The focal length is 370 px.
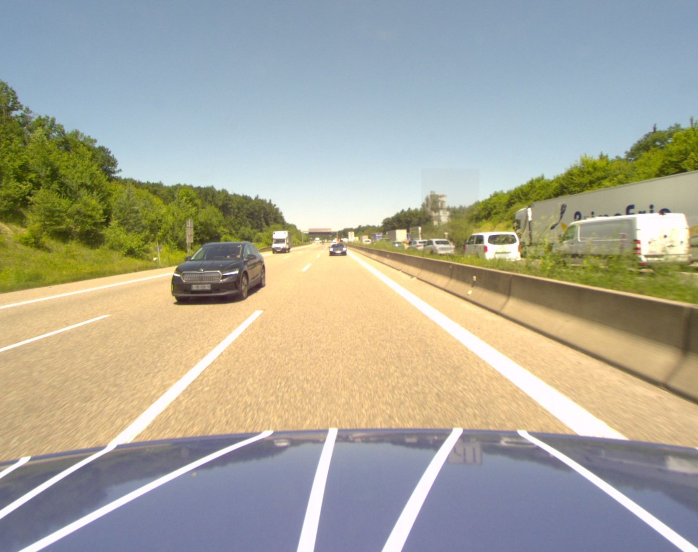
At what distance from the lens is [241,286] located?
9.65 metres

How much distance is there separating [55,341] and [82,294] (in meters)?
7.93

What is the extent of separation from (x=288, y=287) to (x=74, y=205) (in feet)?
69.7

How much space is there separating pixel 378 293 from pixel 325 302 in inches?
87.0

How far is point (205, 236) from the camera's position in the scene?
46.8m

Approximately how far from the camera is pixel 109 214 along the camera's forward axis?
32345mm

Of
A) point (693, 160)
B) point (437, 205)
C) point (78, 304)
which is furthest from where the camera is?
point (693, 160)

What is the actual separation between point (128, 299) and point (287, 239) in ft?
143

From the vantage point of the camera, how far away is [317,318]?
8007 mm

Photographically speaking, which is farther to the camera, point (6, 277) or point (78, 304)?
point (6, 277)

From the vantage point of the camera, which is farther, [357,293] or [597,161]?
[597,161]

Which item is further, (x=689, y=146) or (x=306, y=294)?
(x=689, y=146)

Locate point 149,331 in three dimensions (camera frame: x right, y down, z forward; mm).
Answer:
(-3950, 1069, 7210)

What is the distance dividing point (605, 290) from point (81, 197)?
31.2 metres

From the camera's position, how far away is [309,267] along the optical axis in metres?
23.0

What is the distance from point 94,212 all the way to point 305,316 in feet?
84.1

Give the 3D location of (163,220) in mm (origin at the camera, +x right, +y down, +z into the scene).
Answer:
(-21405, -6436, 40846)

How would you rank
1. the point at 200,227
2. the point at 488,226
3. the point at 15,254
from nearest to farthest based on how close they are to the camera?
the point at 15,254 < the point at 200,227 < the point at 488,226

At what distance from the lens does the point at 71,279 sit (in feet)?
55.3

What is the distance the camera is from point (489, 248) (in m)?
18.5

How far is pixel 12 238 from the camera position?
2063 cm

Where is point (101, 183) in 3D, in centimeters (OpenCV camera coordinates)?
(-2154, -801, 3046)

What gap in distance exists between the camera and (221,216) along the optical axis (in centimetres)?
5095
